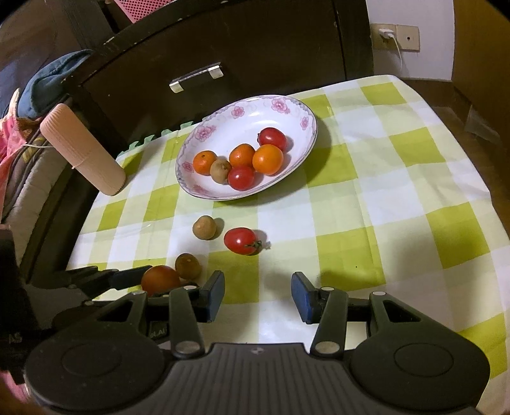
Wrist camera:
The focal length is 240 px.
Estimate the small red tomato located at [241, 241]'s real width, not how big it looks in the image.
1.1 inches
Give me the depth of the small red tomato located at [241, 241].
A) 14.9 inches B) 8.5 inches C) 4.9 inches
B
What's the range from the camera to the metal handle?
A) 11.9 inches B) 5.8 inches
A
